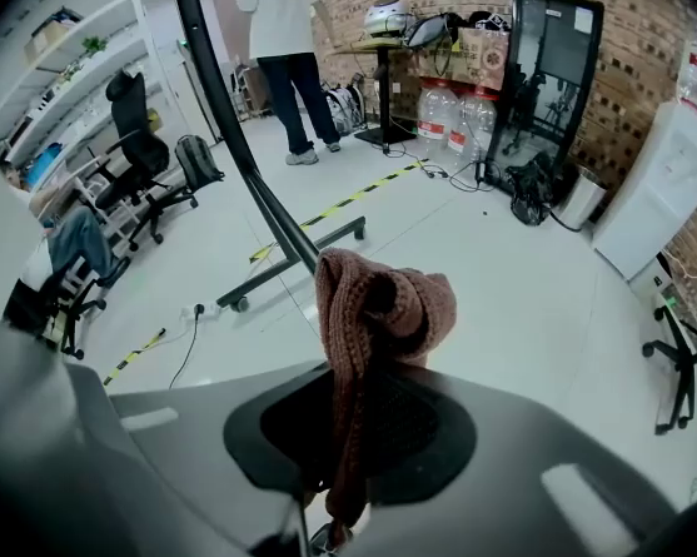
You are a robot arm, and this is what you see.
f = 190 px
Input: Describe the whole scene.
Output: The camera looks out over a pale floor marked with yellow and black striped tape, with a brown knitted item at the gripper in front. On the left are shelves, office chairs, a backpack and a seated person, while another person stands near the back. Along the brick-patterned wall are large water bottles, a dark-framed panel, a bin and a white appliance.
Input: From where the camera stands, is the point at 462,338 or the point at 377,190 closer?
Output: The point at 462,338, by the look of it.
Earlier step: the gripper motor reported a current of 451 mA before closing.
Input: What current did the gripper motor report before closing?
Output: 451 mA
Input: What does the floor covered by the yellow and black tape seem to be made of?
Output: Smooth, pale tiles
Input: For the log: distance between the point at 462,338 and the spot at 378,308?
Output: Around 49 cm, point to point.
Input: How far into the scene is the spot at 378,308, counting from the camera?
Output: The depth is 10 cm.
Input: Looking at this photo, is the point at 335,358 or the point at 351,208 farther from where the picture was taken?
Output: I'd go with the point at 351,208.
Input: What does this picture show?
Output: A wide-angle view from a gripper holding a brown knitted item in a room with office chairs, a brick-patterned wall and people in the background.
